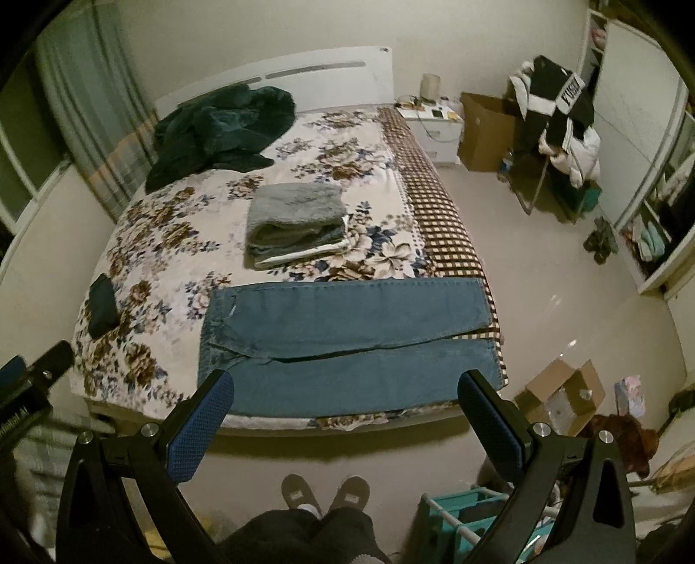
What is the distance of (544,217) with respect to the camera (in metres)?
1.428

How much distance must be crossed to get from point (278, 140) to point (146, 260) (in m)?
0.890

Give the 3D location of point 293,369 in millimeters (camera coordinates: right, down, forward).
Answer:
(-121, 181, 624)

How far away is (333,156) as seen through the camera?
3.524 feet

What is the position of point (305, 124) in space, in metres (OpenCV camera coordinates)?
(-0.217, -0.977, 1.308)

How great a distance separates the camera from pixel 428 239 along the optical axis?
0.763 meters

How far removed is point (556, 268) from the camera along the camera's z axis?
121.8 cm

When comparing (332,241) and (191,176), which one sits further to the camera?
(191,176)

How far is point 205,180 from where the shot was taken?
1.074 meters

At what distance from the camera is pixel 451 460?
805 millimetres

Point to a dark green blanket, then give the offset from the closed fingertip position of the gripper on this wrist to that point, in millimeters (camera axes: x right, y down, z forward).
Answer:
[217,130], offset (-607, -829, 886)

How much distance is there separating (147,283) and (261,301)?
0.511m

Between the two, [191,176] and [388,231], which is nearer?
[388,231]

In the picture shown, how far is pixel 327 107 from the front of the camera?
1.461 m

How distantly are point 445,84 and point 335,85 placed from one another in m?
0.779

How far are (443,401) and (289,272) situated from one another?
534 millimetres

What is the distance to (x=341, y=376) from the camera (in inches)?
23.93

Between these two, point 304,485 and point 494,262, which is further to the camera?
point 494,262

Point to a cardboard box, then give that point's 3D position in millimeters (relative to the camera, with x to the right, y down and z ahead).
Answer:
[560,397], at (971, 459, 837)
